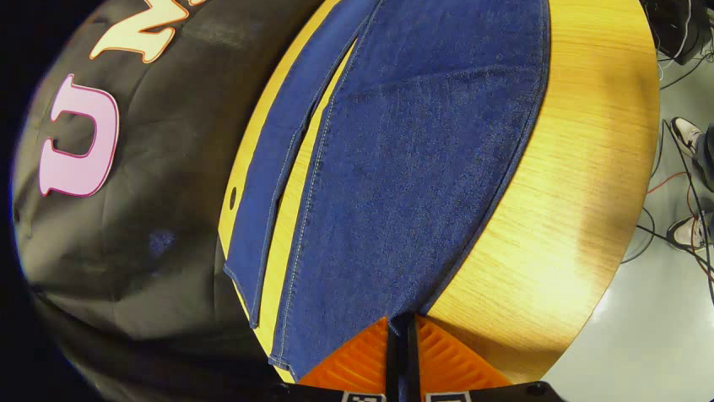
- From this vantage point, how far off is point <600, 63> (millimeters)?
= 72
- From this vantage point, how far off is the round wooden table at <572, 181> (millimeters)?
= 84
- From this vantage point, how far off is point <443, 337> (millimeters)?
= 102
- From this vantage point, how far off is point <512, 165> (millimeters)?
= 106
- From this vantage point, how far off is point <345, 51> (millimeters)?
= 273
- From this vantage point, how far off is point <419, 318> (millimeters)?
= 124
